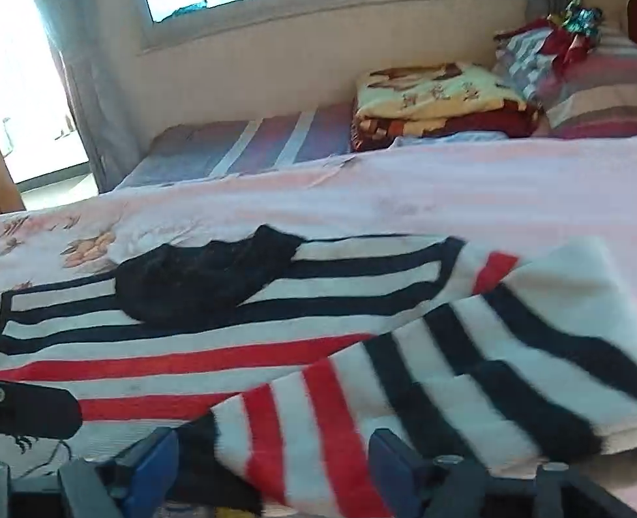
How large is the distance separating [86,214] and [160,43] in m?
1.54

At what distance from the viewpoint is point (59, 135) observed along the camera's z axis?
3343 mm

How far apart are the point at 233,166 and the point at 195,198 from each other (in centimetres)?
95.1

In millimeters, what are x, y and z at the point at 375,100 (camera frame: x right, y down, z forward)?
(170, -469, 1373)

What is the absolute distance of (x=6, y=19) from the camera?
9.054ft

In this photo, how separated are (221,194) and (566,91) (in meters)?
1.01

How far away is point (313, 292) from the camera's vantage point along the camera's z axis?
0.33m

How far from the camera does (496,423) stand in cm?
19.6

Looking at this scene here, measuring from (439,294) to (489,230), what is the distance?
10.8 cm

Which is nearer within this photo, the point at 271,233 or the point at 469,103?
the point at 271,233

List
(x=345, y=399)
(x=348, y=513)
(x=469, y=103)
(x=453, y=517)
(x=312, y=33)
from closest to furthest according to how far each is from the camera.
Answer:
1. (x=453, y=517)
2. (x=348, y=513)
3. (x=345, y=399)
4. (x=469, y=103)
5. (x=312, y=33)

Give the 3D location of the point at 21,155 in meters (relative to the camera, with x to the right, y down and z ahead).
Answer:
(-2.358, -0.914, 3.340)

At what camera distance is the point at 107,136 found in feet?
6.10

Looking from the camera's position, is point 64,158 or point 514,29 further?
point 64,158

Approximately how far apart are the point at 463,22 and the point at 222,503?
1.84m

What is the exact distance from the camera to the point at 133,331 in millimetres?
329

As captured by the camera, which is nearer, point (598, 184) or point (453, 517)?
point (453, 517)

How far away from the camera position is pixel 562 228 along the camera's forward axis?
0.35 metres

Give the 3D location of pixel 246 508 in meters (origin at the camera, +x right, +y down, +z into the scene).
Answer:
(-0.031, 0.110, 0.194)

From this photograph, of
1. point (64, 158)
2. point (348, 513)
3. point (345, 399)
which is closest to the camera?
point (348, 513)

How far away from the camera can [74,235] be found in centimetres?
51.8

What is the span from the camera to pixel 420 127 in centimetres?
121.8

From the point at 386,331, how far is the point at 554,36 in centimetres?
131.2
